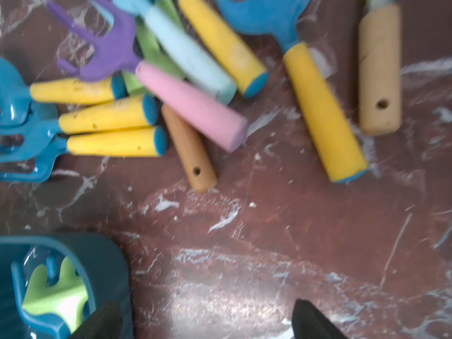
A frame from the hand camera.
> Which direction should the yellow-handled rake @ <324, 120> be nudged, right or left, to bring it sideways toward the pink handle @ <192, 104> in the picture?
Left
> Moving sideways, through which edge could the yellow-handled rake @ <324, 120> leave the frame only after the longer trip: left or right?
Left
